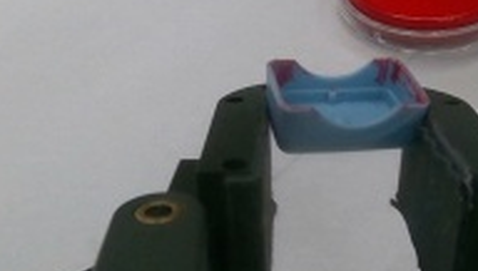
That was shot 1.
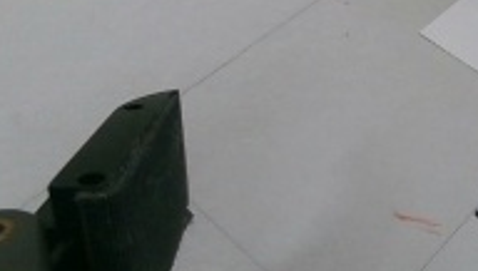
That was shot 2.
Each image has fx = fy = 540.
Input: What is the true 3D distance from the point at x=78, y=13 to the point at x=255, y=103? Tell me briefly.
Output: Approximately 0.075 m.
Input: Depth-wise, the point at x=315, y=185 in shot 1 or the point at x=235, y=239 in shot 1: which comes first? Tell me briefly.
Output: That would be the point at x=235, y=239 in shot 1.
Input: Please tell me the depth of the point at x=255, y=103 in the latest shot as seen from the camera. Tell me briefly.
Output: Close to 0.174 m.
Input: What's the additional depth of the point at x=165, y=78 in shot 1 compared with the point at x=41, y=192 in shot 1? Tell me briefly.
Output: The gap is 0.032 m.
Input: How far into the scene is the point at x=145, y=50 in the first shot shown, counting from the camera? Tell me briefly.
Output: The camera is 0.256 m from the point at x=145, y=50 in the first shot shown.
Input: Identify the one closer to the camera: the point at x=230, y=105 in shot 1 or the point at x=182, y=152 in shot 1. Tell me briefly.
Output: Pretty sure it's the point at x=230, y=105 in shot 1.
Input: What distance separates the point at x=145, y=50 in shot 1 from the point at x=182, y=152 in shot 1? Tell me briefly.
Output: I get 0.068 m.
